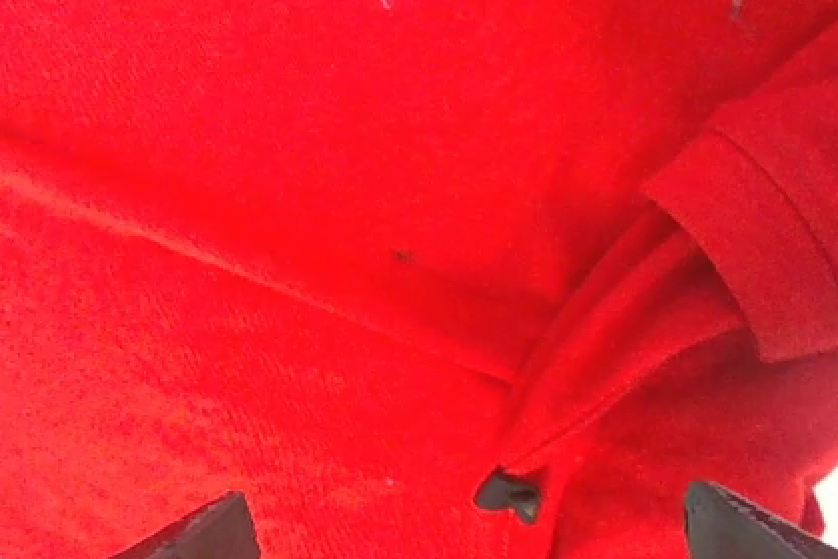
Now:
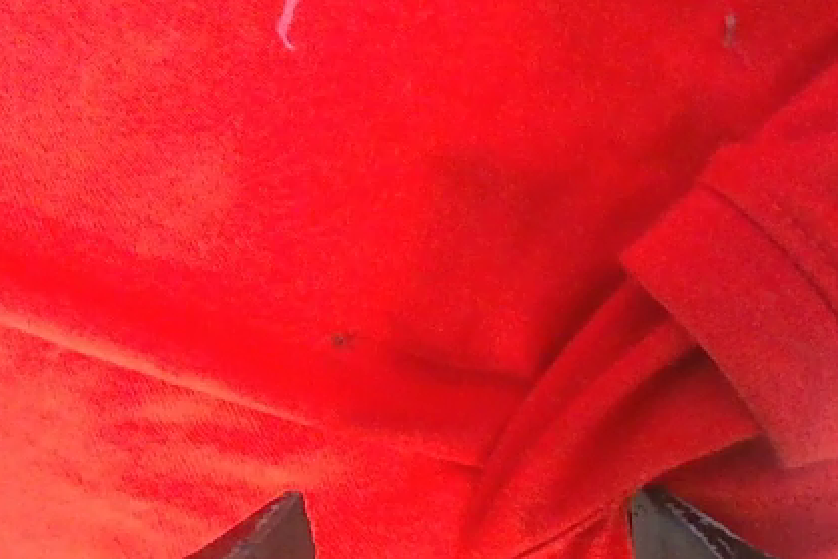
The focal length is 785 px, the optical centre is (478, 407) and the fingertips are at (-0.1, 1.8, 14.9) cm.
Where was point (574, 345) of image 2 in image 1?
[598, 269]
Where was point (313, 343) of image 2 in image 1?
[377, 260]
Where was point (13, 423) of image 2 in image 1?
[106, 329]
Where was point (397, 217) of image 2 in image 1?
[460, 155]
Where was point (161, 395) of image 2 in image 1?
[240, 307]
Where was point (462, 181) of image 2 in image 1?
[516, 126]
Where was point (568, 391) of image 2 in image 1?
[591, 298]
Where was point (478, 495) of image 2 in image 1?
[509, 405]
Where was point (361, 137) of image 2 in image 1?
[435, 87]
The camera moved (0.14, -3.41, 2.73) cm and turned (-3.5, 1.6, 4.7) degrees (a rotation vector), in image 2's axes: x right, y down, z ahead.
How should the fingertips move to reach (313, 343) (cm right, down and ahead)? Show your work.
Match in image 1: (377, 260)
Lens distortion: small
Corrected for the turn = (377, 260) rotated by (3.5, -1.6, -4.7) degrees = (339, 219)
Shift in y = 219 - 343 = -124 px
Pixels from centre = 219 - 407 = -188 px
Depth = (focal length · move down - pixels from centre · move ahead) / shift = (785 · (-3.41) - (-188) · 2.73) / (-124) = (-2676.85 - (-513.24)) / (-124) = -2163.61 / (-124) = 17.4 cm
Right of the camera = (x - centre x) · depth / focal length = (313 - 478) · 17.4 / 785 = -3.7 cm
Down from the camera = (y - centre y) · depth / focal length = (343 - 407) · 17.4 / 785 = -1.4 cm
Offset = (right, down, depth) - fingertips = (-3.7, -1.4, 17.4) - (-0.1, 1.8, 14.9) = (-3.6, -3.2, 2.5) cm
Between the fingers? no
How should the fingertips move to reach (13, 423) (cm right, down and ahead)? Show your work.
Match in image 1: (106, 329)
Lens distortion: small
Corrected for the turn = (106, 329) rotated by (3.5, -1.6, -4.7) degrees = (69, 311)
Shift in y = 311 - 423 = -112 px
Pixels from centre = 311 - 407 = -96 px
Depth = (focal length · move down - pixels from centre · move ahead) / shift = (785 · (-3.41) - (-96) · 2.73) / (-112) = (-2676.85 - (-262.08)) / (-112) = -2414.77 / (-112) = 21.6 cm
Right of the camera ≈ -13.0 cm
Down from the camera ≈ 0.5 cm
Offset = (right, down, depth) - fingertips = (-13.0, 0.5, 21.6) - (-0.1, 1.8, 14.9) = (-12.9, -1.3, 6.7) cm
Between the fingers? no
